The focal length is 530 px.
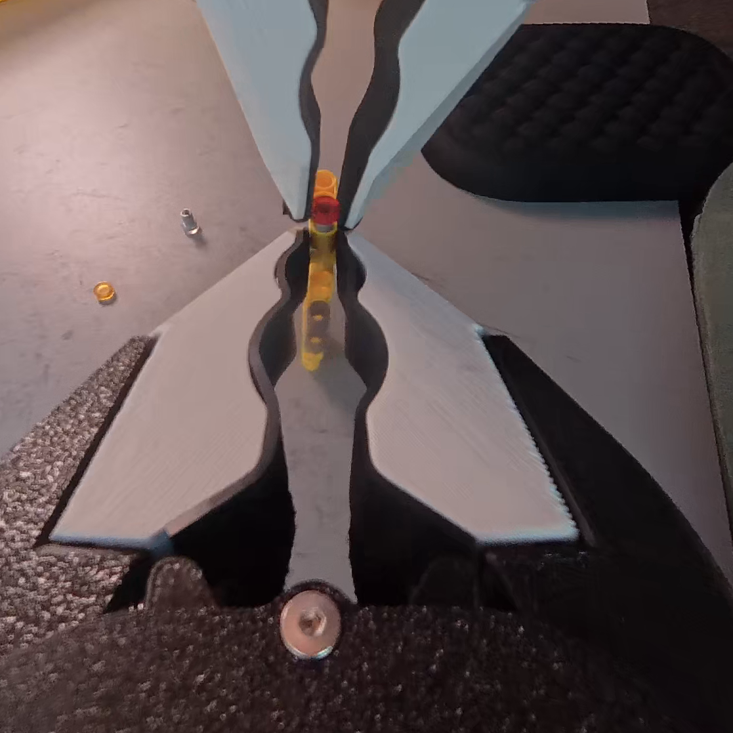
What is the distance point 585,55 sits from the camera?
280 mm

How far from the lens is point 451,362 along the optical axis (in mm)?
93

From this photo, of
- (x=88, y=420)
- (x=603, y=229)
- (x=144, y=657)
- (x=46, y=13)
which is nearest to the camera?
(x=144, y=657)

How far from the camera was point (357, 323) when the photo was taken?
4.12 inches

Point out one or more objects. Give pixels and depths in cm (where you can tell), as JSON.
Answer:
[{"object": "tiny orange translucent round stud", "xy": [104, 292], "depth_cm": 21.8}, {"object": "black mesh chair seat", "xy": [583, 109]}, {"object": "grey table", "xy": [37, 375], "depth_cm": 20.3}]

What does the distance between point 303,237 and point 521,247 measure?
0.154m

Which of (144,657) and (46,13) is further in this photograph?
(46,13)

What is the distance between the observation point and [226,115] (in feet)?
0.892

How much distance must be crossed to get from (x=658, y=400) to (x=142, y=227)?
0.234 meters

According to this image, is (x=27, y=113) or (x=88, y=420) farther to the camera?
(x=27, y=113)

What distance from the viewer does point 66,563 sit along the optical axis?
0.063m

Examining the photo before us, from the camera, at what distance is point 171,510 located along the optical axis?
68mm

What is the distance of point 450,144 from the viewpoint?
0.824 feet

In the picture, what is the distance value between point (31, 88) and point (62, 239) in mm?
120

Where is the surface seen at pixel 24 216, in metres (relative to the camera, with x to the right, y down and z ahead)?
(-0.165, -0.073, 0.234)

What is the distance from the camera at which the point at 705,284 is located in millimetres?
231

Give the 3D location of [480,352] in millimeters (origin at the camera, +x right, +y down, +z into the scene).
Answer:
(19, -4, 95)

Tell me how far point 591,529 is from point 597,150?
0.764 ft
